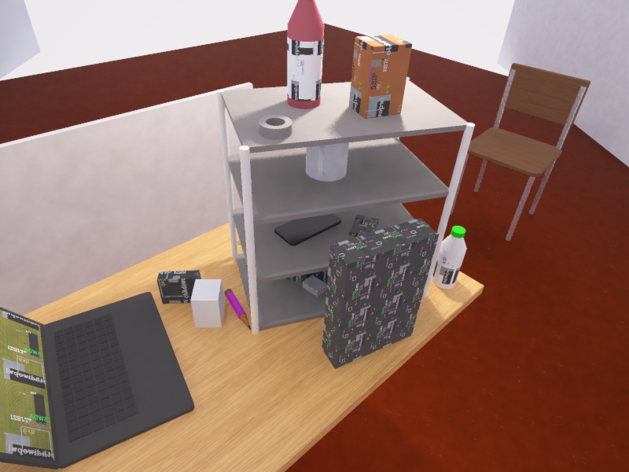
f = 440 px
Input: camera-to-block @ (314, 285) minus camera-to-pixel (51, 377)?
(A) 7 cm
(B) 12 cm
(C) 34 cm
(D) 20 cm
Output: D
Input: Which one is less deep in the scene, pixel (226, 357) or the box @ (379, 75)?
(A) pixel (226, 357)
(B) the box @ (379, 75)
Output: B
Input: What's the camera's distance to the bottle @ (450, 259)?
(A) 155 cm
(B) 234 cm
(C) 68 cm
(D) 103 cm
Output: D
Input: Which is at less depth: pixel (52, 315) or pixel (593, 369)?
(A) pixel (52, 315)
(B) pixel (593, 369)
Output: A
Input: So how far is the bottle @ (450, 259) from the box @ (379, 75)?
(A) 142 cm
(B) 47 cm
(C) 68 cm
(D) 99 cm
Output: B
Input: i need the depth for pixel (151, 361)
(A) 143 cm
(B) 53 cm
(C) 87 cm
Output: C
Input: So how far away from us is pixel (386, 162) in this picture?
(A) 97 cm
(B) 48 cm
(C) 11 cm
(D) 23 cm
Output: A
